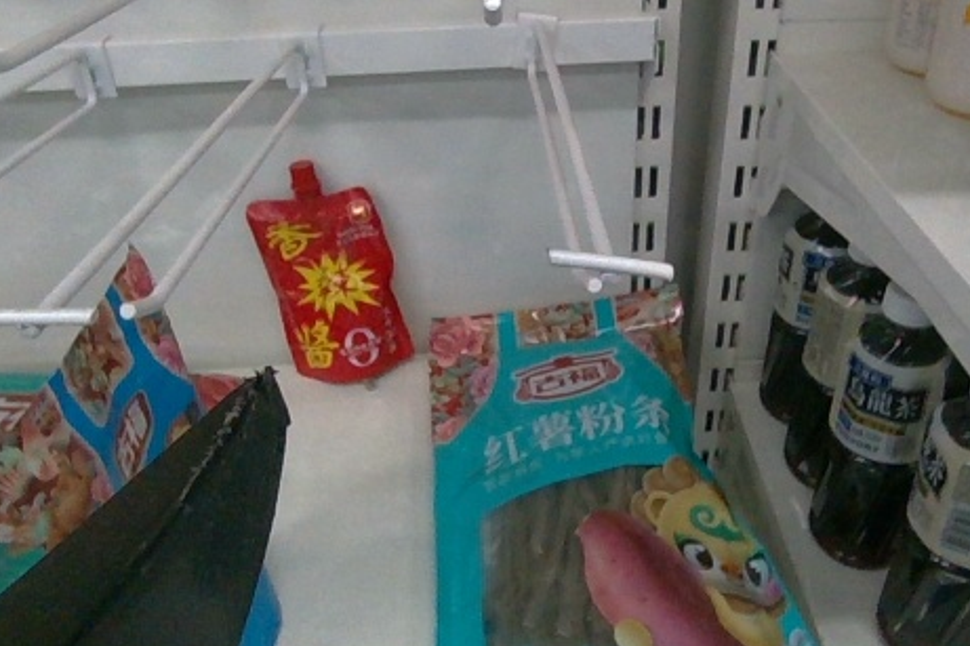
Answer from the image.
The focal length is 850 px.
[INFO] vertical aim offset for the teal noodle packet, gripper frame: Down 31.6 cm.
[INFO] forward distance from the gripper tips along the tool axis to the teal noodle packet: 23.8 cm.
